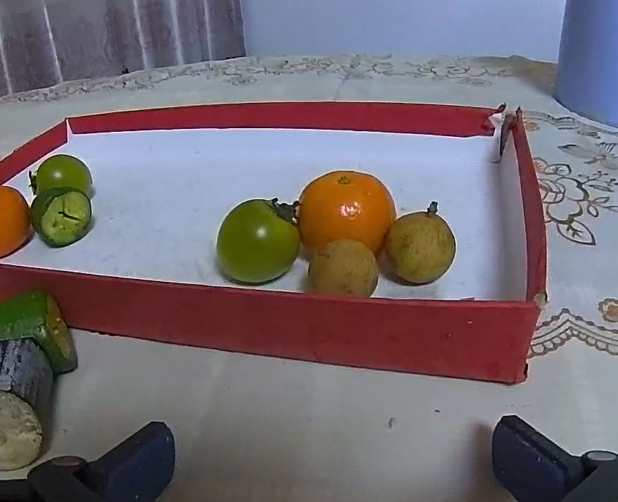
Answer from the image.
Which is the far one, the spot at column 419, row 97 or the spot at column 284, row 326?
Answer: the spot at column 419, row 97
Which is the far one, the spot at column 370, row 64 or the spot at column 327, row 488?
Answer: the spot at column 370, row 64
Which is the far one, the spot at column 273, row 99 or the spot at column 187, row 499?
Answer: the spot at column 273, row 99
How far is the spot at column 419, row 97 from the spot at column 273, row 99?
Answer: ~0.126 m
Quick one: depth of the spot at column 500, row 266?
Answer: ~0.219 m
